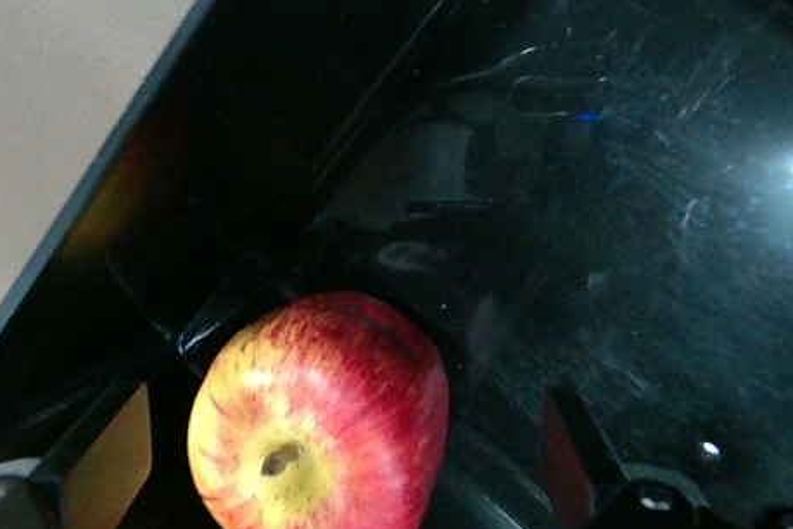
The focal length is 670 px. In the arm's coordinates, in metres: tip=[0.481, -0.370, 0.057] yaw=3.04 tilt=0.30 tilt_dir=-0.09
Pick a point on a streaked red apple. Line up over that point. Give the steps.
Streaked red apple: pixel (318, 433)
Going straight down, the gripper lands at: (345, 426)
Offset right in the image ≈ -0.006 m
Offset up in the image ≈ -0.003 m
Image right, in the arm's axes = (cos(yaw), sin(yaw)) = (cos(3.04), sin(3.04)) = (-0.995, 0.101)
Image up, in the arm's axes = (-sin(yaw), cos(yaw)) = (-0.101, -0.995)
Move = offset right × image right + offset up × image up = -0.006 × (-0.995, 0.101) + (-0.003) × (-0.101, -0.995) = (0.006, 0.002) m
Target = tip + move = (0.481, -0.370) + (0.006, 0.002) = (0.487, -0.368) m
Distance to move = √(0.006² + 0.002²) = 0.006 m
Lined up already (within 0.02 m)? 0.006 < 0.02, so yes
